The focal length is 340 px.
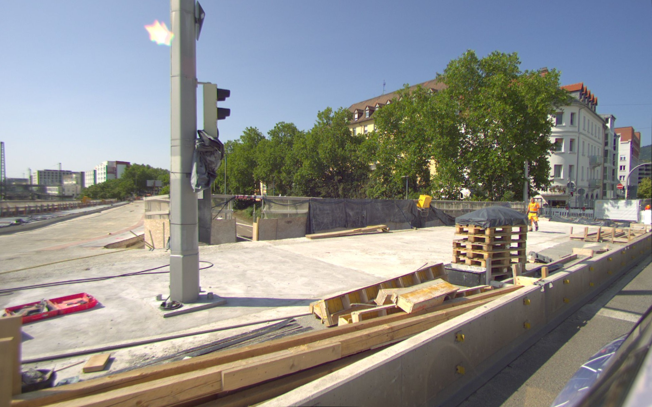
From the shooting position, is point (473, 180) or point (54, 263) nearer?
point (54, 263)

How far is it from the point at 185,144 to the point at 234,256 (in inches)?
156

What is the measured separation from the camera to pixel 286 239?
440 inches

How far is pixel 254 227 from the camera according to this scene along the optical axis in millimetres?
12187

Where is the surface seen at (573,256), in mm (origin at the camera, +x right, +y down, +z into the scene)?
(6566, 1428, 8797)

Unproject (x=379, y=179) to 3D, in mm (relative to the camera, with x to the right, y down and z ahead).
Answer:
(8296, -2684, 47952)

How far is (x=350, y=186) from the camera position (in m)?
49.9

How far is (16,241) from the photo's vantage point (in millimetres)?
12981

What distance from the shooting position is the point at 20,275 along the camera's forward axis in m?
6.36

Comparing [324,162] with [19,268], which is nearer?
[19,268]

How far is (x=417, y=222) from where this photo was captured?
18.8 meters

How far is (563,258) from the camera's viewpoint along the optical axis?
824 cm

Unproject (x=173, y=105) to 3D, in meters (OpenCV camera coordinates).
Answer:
(-2.13, -1.30, 4.85)

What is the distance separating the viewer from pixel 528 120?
3034 centimetres

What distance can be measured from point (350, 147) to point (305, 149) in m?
7.24

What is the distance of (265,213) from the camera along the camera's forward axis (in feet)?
39.4

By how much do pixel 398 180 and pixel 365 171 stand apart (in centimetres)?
1289

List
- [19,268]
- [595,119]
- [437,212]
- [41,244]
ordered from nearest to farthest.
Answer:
[19,268]
[41,244]
[437,212]
[595,119]

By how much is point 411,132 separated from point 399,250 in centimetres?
3196

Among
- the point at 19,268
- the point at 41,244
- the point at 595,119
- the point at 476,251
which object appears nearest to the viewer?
the point at 476,251

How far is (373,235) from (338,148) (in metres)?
44.3

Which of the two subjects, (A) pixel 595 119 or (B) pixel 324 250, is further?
(A) pixel 595 119

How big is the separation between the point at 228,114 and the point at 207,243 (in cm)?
677
